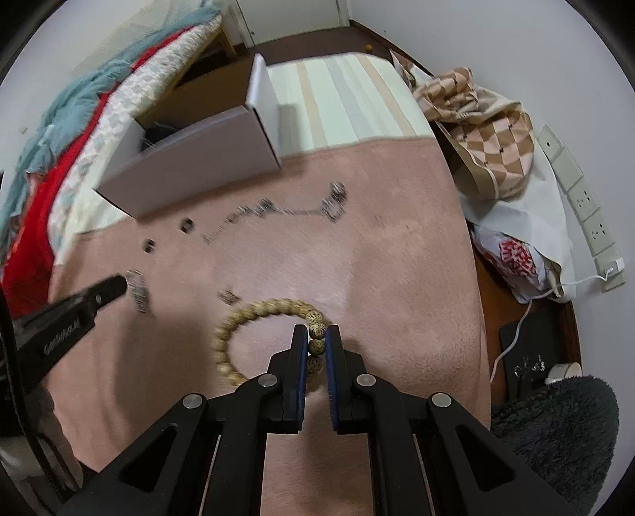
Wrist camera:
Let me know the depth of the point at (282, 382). The camera is 77 mm from the point at (282, 382).
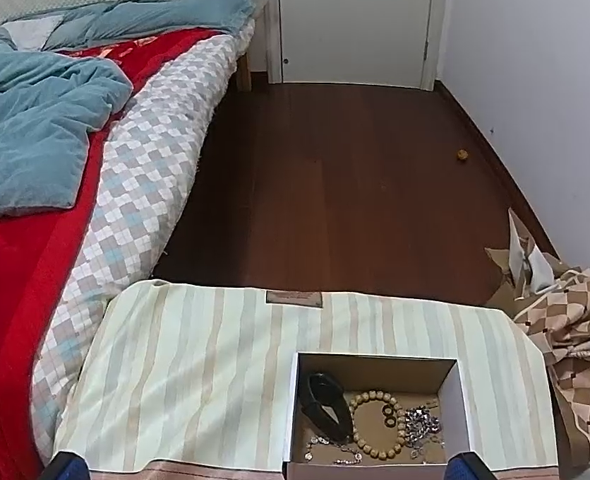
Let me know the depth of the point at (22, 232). The camera is 604 mm from the point at (22, 232).
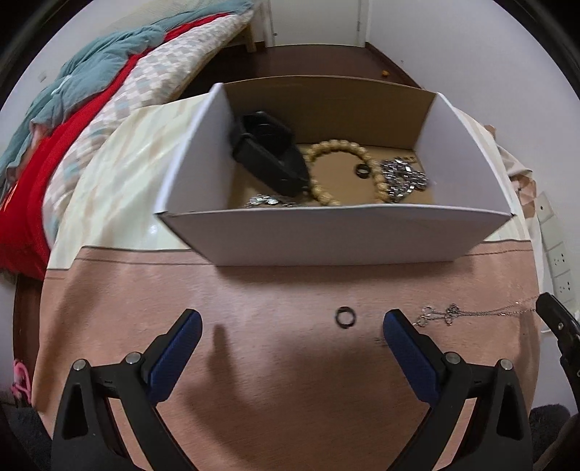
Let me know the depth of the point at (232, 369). The camera is 118 mm from the point at (232, 369).
